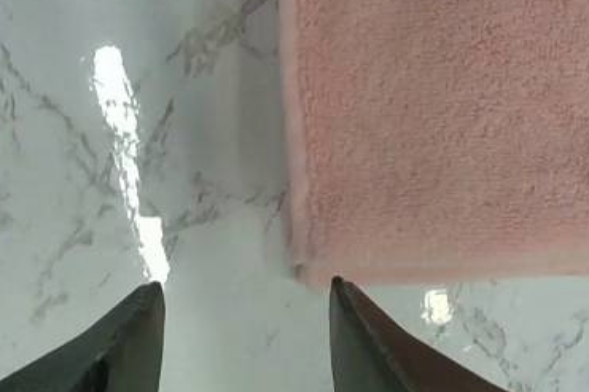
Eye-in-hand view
L/R offset to the pink towel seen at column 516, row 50 from the tips, in mm?
74 millimetres to the right

Guess how far the pink towel is from the lens. I need it in mm.
Roughly 169 millimetres

